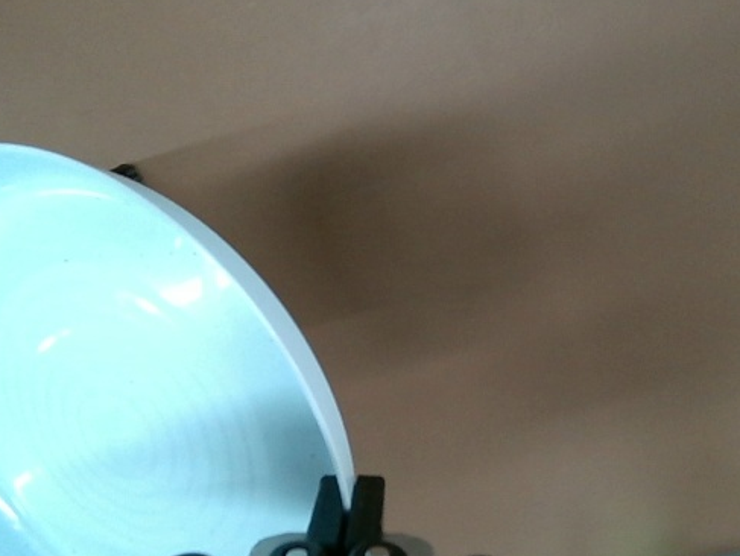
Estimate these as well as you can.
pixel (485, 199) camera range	46.8 cm.
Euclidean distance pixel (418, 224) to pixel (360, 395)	17.8 cm.
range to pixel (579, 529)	58.1 cm.
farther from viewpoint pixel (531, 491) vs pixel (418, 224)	Pixel (531, 491).
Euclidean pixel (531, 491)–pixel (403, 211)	31.1 cm.
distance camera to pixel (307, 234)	50.1 cm.
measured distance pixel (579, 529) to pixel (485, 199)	36.0 cm.
